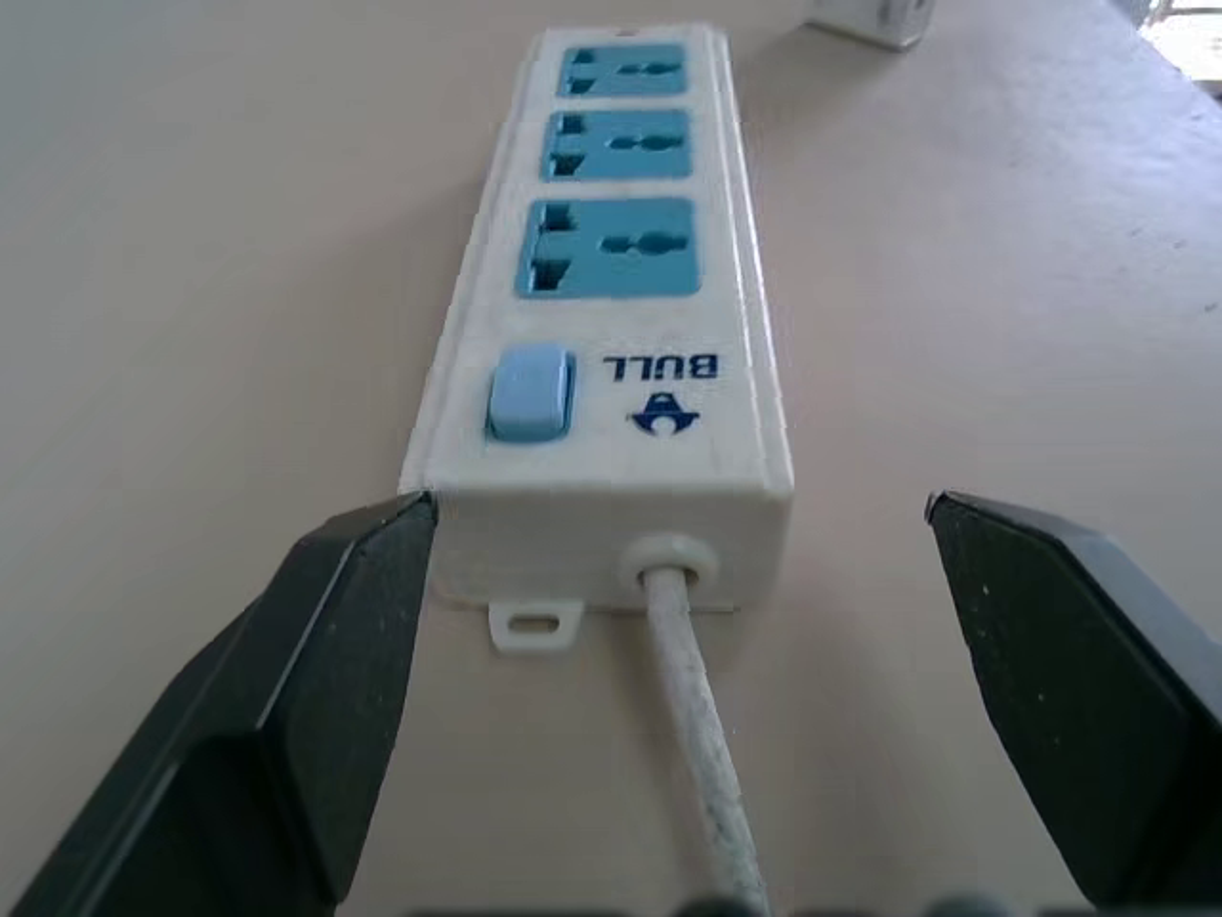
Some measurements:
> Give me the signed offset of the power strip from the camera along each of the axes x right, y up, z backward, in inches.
(-0.1, 0.1, -4.4)
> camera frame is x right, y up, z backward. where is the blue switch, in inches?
(-0.5, 0.5, -4.6)
